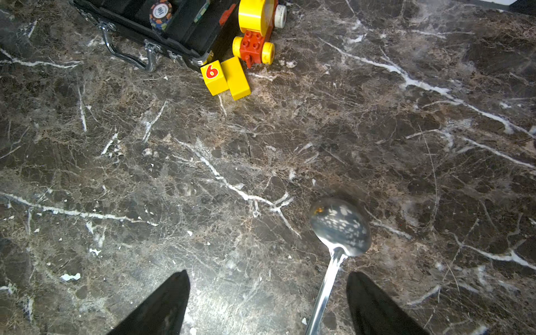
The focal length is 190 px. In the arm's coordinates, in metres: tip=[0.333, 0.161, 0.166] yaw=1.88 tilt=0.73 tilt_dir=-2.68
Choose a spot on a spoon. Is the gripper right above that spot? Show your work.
Spoon: pixel (339, 225)
Where the gripper would land: (282, 247)
Error right in the image ≈ 0.067 m
Error up in the image ≈ 0.025 m
Image right, in the arm's axes = (cos(yaw), sin(yaw)) = (cos(1.88), sin(1.88)) = (-0.304, 0.953)
Image up, in the arm's axes = (-sin(yaw), cos(yaw)) = (-0.953, -0.304)
Move = error right × image right + error up × image up = 0.067 × (-0.304, 0.953) + 0.025 × (-0.953, -0.304) = (-0.044, 0.056) m
Goal = tip + move = (0.333, 0.161) + (-0.044, 0.056) = (0.289, 0.217) m
Length of the move = √((-0.044)² + 0.056²) = 0.071 m
Lined up (within 0.02 m)? 0.071 ≥ 0.02, so no
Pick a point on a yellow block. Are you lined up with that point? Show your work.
Yellow block: pixel (237, 81)
Where the gripper would land: (282, 247)
Error right in the image ≈ -0.063 m
Error up in the image ≈ 0.218 m
Image right, in the arm's axes = (cos(yaw), sin(yaw)) = (cos(1.88), sin(1.88)) = (-0.304, 0.953)
Image up, in the arm's axes = (-sin(yaw), cos(yaw)) = (-0.953, -0.304)
Move = error right × image right + error up × image up = -0.063 × (-0.304, 0.953) + 0.218 × (-0.953, -0.304) = (-0.189, -0.126) m
Goal = tip + move = (0.333, 0.161) + (-0.189, -0.126) = (0.144, 0.035) m
Length of the move = √((-0.189)² + (-0.126)²) = 0.227 m
Lined up (within 0.02 m)? 0.227 ≥ 0.02, so no
